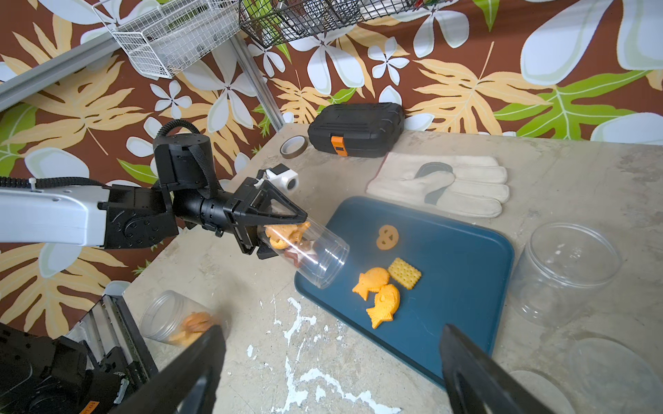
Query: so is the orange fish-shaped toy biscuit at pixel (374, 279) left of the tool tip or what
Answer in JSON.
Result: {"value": false}
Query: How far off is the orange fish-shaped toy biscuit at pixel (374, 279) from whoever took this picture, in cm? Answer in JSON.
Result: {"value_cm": 37.0}
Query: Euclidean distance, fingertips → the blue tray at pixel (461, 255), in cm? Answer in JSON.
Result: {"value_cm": 33.5}
